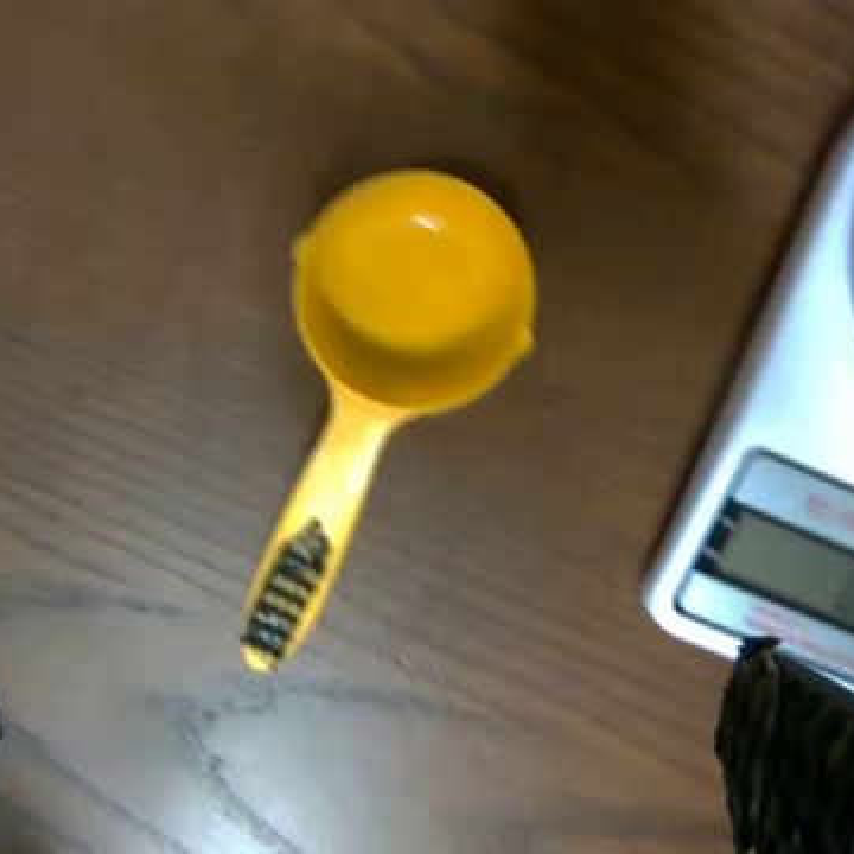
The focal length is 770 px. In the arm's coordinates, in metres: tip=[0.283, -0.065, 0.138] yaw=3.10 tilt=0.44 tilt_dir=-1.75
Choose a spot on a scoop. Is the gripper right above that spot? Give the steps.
Scoop: at (397, 283)
Where the gripper would land: (327, 532)
Error right in the image ≈ 0.021 m
Error up in the image ≈ 0.074 m
Image right, in the arm's axes = (cos(yaw), sin(yaw)) = (cos(3.10), sin(3.10)) = (-0.999, 0.042)
Image up, in the arm's axes = (-sin(yaw), cos(yaw)) = (-0.042, -0.999)
Move = error right * image right + error up * image up = 0.021 * (-0.999, 0.042) + 0.074 * (-0.042, -0.999) = (-0.024, -0.073) m
Goal = tip + move = (0.283, -0.065) + (-0.024, -0.073) = (0.259, -0.138) m
Distance to move = sqrt((-0.024)^2 + (-0.073)^2) = 0.077 m
Lined up (within 0.02 m)? 0.077 >= 0.02, so no
